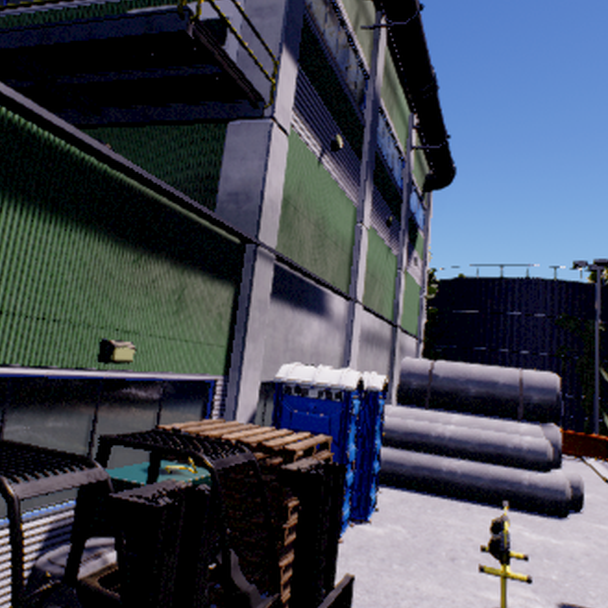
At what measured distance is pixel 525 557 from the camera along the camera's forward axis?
621 centimetres

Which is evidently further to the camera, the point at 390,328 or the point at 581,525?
the point at 390,328

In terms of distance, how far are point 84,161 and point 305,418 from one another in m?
6.45

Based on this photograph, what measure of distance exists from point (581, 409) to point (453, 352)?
10.7m

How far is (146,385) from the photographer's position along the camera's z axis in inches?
333

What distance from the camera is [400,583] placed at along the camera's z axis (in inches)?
362

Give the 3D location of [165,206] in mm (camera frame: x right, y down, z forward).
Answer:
(-1985, -1419, 8257)

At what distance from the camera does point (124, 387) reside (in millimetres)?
7963

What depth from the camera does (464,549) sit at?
37.5ft

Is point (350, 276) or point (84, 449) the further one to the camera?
point (350, 276)

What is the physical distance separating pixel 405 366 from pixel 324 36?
12.9 meters

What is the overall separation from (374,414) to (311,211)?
507 cm

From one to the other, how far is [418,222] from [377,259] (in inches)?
444

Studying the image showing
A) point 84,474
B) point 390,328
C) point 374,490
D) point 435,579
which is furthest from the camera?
point 390,328

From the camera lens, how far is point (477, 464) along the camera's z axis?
16.4 metres

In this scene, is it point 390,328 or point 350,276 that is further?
point 390,328

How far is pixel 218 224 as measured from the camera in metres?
9.56

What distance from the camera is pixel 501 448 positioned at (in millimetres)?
16562

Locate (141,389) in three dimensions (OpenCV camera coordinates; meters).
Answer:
(-2.29, 1.16, 8.34)

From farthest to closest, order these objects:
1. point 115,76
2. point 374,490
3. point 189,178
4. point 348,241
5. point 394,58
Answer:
point 394,58, point 348,241, point 374,490, point 189,178, point 115,76

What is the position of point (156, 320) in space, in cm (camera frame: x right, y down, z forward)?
(-210, 20, 831)

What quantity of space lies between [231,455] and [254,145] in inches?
297

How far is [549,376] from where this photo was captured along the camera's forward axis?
2182 centimetres
